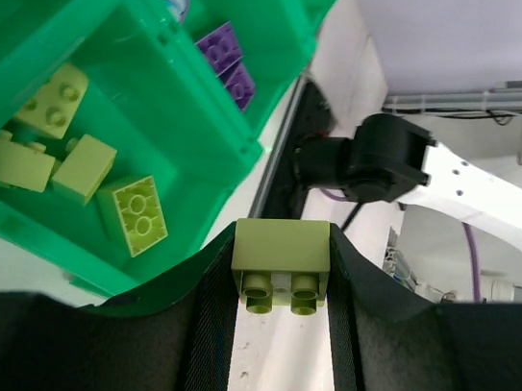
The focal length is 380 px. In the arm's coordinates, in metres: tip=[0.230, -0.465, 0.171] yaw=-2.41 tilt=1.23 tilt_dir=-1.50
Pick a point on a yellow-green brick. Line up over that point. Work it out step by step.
Yellow-green brick: at (85, 168)
Going straight down, the gripper lands at: (71, 204)
Gap right in the image ~ -0.009 m (measured parallel to the ground, though from here the point appears right of the landing spot)
Gap up in the image ~ 0.021 m
Image right, in the arm's axes = (cos(yaw), sin(yaw)) = (cos(-2.41), sin(-2.41)) = (-0.744, -0.668)
Image up, in the arm's axes = (-sin(yaw), cos(yaw)) = (0.668, -0.744)
Move = gap right * image right + gap up * image up = -0.009 * (-0.744, -0.668) + 0.021 * (0.668, -0.744) = (0.021, -0.010) m
New position = tip + move = (0.230, -0.465) + (0.021, -0.010) = (0.251, -0.475) m
Distance to move = sqrt(0.021**2 + (-0.010)**2) = 0.023 m
Lined up to begin with (within 0.02 m)? 0.023 >= 0.02, so no
